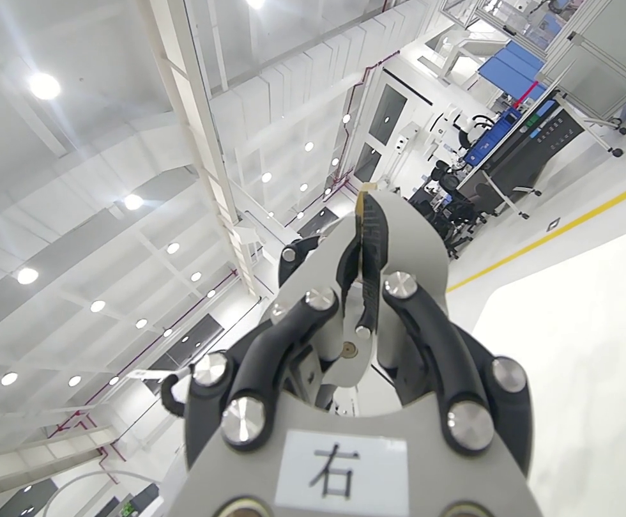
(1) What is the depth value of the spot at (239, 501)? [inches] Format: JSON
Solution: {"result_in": 2.5}
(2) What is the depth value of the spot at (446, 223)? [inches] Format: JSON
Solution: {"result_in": 180.7}
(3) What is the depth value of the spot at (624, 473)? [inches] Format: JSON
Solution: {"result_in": 8.7}
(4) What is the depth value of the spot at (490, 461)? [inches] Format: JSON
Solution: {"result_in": 2.5}
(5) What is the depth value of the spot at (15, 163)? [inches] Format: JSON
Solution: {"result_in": 106.8}
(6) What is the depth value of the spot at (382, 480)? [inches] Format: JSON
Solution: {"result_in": 2.5}
